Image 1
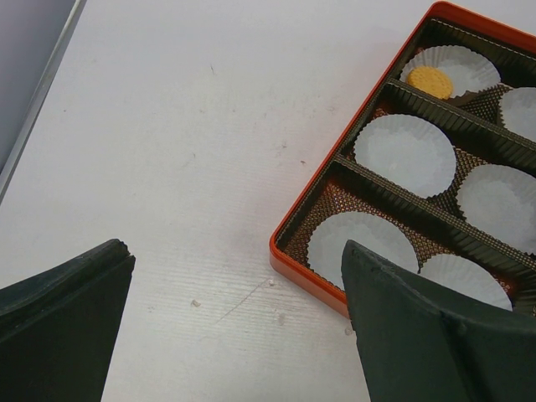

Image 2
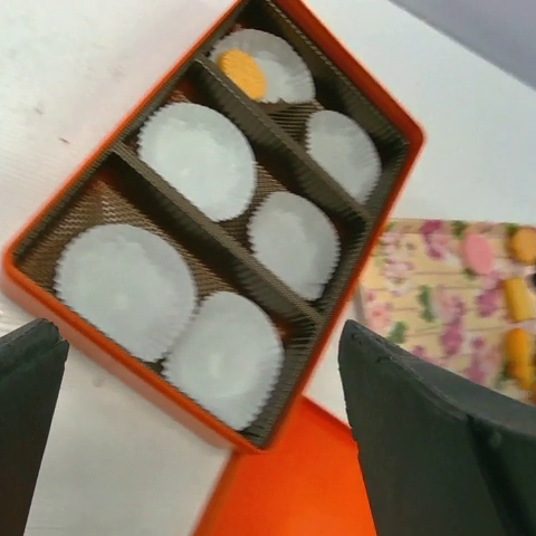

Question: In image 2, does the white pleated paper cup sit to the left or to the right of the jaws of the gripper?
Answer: left

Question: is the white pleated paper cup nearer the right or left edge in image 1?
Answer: right

